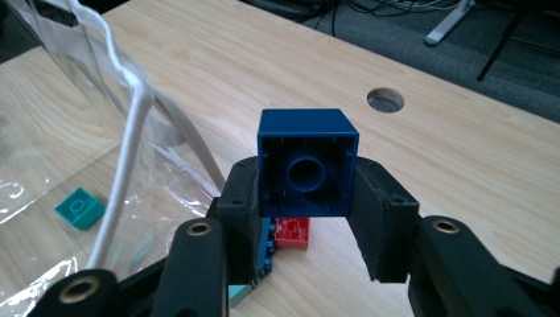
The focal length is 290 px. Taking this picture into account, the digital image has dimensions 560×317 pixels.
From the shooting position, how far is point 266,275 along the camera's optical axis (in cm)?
26.3

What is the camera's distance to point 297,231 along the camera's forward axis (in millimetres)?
270

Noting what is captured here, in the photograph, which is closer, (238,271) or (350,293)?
(238,271)

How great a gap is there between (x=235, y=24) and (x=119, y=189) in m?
0.478

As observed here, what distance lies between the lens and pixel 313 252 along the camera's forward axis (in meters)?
0.278

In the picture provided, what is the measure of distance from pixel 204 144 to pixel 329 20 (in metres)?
1.702

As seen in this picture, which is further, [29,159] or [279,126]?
[29,159]

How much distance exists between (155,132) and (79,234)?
20.7cm

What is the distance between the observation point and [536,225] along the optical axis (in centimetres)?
28.3

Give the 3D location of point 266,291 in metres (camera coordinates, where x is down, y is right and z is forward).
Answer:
(0.120, -0.012, 0.260)

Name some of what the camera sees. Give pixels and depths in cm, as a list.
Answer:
- red block (293, 233): 27.0 cm

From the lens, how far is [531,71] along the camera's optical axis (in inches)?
52.75

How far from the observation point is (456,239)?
0.063m

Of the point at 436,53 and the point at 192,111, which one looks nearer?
the point at 192,111

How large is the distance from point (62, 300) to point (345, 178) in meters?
0.079

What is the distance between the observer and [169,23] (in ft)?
1.731

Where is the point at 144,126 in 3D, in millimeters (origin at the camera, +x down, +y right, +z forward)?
(-14, -59, 125)

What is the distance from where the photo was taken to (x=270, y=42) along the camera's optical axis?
1.567 feet
